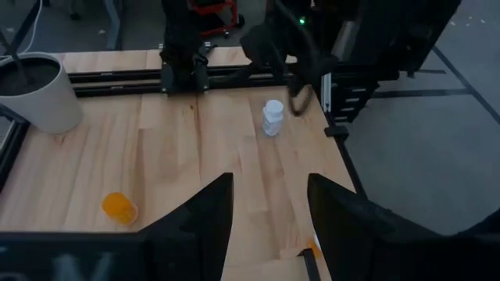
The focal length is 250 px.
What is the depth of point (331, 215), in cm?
8.3
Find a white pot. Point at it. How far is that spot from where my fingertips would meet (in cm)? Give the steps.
Where the fingertips would meet: at (275, 186), depth ≈ 11.0 cm
White pot: at (48, 106), depth ≈ 51.2 cm
Ahead = object depth - fingertip depth = 51.2 - 11.0 = 40.2 cm
Right of the fingertips ≈ -42.7 cm
Down from the fingertips ≈ -9.3 cm
Straight-line distance = √(ahead² + right² + down²) = √(40.2² + (-42.7)² + (-9.3)²) = 59.4 cm
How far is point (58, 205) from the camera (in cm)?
49.1
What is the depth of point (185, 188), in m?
0.535
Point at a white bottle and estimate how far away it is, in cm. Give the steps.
Pixel: (273, 108)
Edge pixels: (262, 118), (283, 118)
Size in pixels = 283 - 262 = 21 px
Actual size ≈ 4.7 cm
Depth = focal length × actual size / size in pixels = 250 × 4.7 / 21 = 56.0 cm
